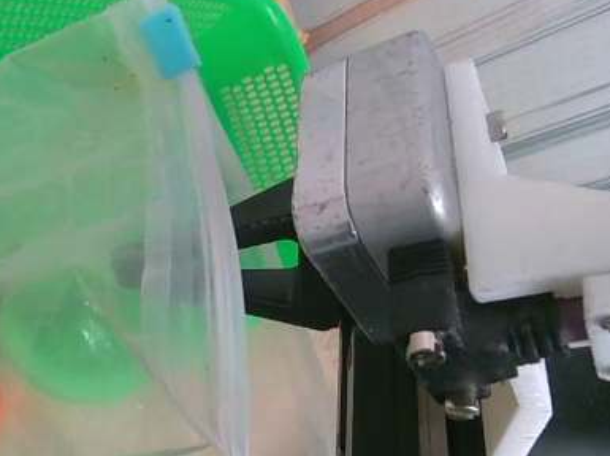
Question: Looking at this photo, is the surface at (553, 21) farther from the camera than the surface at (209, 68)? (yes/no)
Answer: yes

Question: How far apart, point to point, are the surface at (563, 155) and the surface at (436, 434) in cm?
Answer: 66.9

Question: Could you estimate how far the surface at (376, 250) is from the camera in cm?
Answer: 10.0

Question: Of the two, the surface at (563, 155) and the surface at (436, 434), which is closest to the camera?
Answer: surface at (436, 434)

